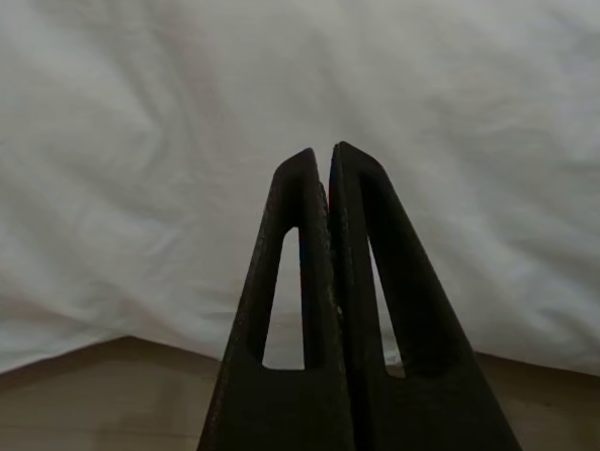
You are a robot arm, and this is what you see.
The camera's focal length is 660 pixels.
The distance from the camera to pixel column 18, row 276 is 18.9in.
Pixel column 84, row 238 has a depth from the camera of 18.2in.
The distance from the camera to pixel column 506, row 152 comes out to 16.1in.
